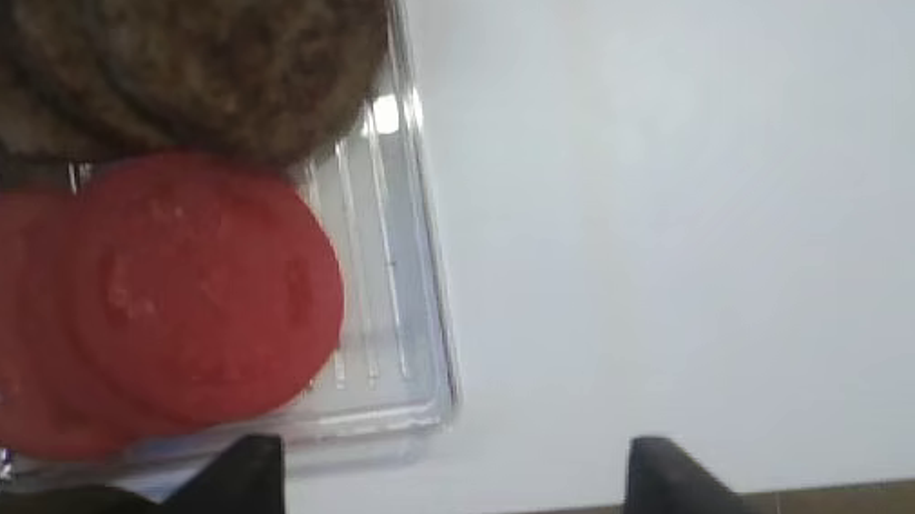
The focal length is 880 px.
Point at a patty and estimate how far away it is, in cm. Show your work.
Location: (241, 22)
Edges: (95, 39), (386, 39)
Span in pixels = 386 - 95 = 291 px
True span ~ 8.6 cm
Distance from the camera = focal length * true span / span in pixels = 880 * 8.6 / 291 = 26.0 cm
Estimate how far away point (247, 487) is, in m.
0.101
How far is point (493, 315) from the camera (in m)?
0.293
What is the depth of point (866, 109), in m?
0.292
